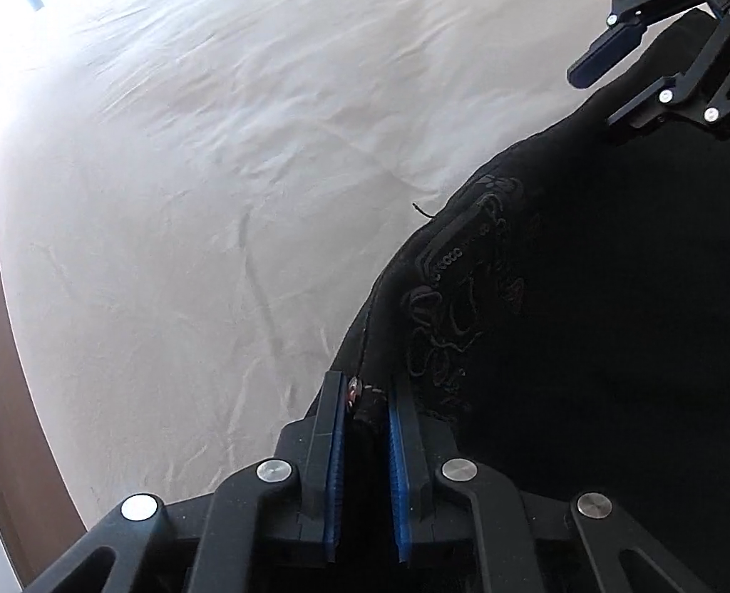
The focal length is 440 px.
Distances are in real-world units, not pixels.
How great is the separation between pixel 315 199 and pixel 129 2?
68.9 cm

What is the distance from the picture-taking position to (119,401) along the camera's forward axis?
24.8 centimetres

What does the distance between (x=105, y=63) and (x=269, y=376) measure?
52.5 cm

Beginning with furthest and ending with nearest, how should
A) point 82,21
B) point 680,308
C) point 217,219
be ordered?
point 82,21 > point 217,219 > point 680,308

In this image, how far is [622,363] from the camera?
8.32 inches

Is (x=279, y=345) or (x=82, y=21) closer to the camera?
(x=279, y=345)

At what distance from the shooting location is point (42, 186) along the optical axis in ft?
1.191

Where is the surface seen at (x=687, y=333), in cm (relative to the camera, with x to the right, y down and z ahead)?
(19.1, 2.5, 20.9)

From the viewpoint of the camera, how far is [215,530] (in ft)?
0.211

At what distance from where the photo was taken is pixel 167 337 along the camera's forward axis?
0.264 m

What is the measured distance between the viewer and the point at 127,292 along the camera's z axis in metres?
0.284

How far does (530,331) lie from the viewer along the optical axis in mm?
224

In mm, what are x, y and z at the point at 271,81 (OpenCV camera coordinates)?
(-88, -201, 372)

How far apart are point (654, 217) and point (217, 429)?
304mm

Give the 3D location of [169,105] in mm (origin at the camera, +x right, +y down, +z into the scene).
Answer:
(-198, -190, 381)

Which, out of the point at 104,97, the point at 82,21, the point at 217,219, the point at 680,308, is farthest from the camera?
the point at 82,21

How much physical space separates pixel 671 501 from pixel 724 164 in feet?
0.826

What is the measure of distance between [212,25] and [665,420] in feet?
2.000

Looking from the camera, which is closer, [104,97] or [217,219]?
[217,219]

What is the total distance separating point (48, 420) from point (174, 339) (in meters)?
0.125

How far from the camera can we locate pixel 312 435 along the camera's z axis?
0.099m

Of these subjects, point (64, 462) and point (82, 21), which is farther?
point (82, 21)

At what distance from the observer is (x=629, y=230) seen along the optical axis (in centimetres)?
24.2
